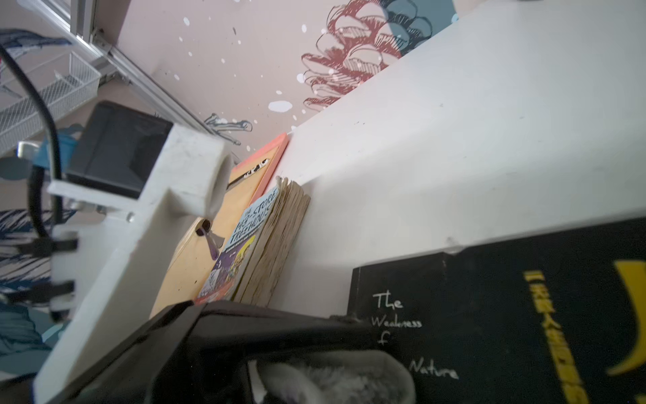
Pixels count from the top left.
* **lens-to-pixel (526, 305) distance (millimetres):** 71
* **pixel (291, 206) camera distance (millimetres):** 210
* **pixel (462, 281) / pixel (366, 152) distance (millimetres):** 145
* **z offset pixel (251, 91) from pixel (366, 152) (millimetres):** 288
